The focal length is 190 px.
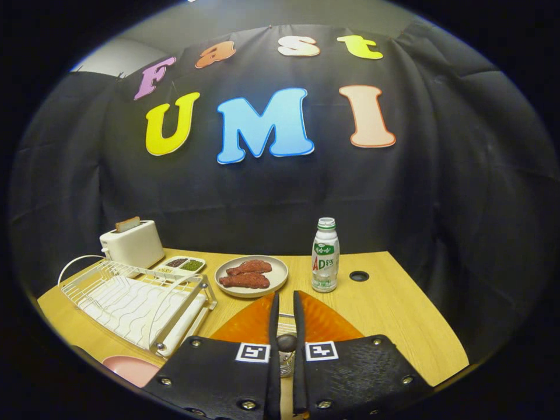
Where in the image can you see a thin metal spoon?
[287,344]

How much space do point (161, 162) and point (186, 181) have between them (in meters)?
0.18

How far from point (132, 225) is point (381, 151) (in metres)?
0.89

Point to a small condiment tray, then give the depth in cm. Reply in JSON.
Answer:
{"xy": [182, 265], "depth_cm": 53.8}

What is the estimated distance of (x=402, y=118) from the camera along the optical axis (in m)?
0.51

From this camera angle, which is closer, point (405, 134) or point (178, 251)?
point (405, 134)

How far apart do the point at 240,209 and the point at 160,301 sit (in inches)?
16.94

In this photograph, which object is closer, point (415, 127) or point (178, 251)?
point (415, 127)

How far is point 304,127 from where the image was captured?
571 mm

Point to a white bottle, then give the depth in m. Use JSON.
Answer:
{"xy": [325, 256], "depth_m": 0.368}

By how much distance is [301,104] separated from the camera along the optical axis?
55.9 centimetres

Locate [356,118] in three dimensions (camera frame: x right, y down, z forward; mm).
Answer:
(254, -358, 540)

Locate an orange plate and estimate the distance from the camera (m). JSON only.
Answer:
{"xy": [251, 327], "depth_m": 0.084}

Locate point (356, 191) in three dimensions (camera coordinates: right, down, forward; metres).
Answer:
(0.247, -0.072, 0.580)

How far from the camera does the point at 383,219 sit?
582 millimetres

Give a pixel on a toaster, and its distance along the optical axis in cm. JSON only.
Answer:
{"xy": [133, 243], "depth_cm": 46.2}

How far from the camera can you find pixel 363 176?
0.57 m

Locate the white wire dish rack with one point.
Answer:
(137,297)

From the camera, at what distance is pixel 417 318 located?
237mm

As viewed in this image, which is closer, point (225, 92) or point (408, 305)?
point (408, 305)

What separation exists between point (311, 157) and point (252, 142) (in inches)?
8.21

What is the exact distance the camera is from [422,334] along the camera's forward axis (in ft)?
0.61

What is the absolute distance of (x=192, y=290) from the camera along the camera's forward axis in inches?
11.97
